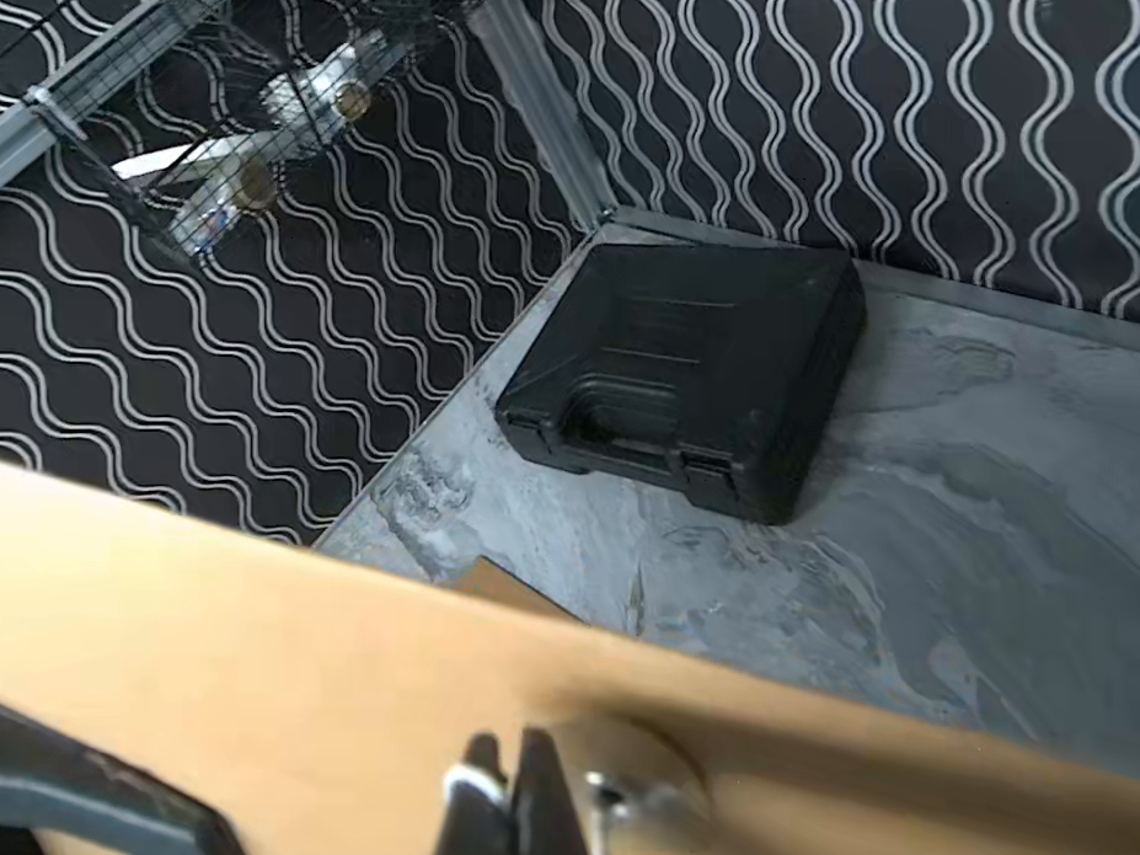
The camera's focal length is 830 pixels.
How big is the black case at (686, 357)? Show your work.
Real size ≈ 23.0 cm
Endpoints: (549, 320), (834, 398)
Size in the image = √((834 − 549)² + (398 − 320)²) = 295 px
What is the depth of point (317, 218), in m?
0.75
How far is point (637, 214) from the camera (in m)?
0.89
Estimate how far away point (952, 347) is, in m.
0.57
